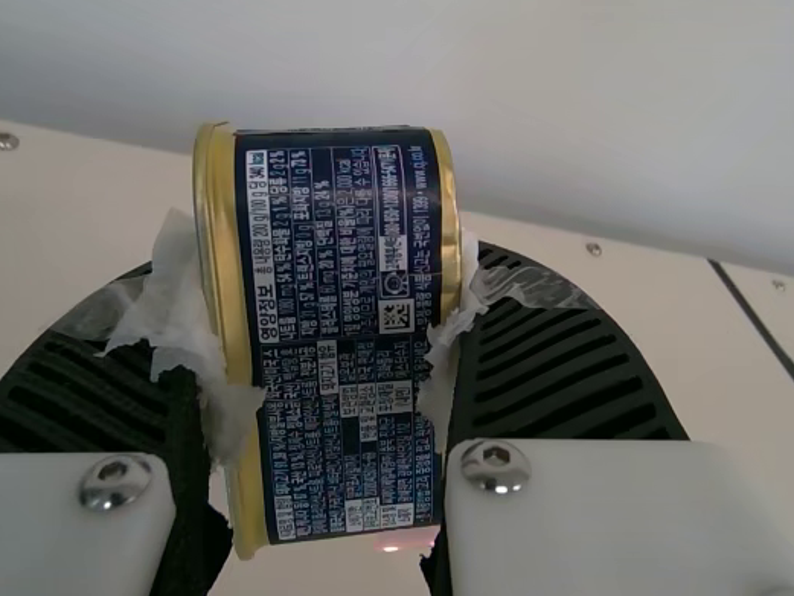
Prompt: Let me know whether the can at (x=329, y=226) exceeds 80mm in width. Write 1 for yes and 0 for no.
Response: 0

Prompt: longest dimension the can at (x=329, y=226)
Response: 7.9cm

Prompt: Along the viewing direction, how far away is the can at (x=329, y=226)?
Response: 10.5cm

